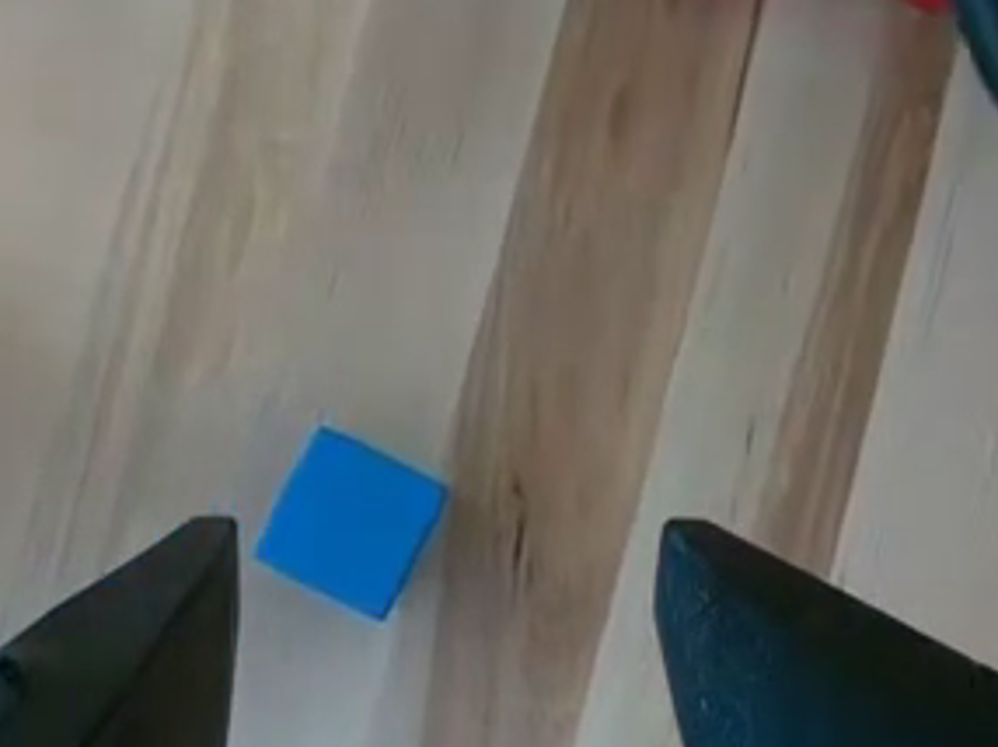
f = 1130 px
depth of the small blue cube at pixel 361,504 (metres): 0.23
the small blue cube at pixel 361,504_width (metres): 0.03
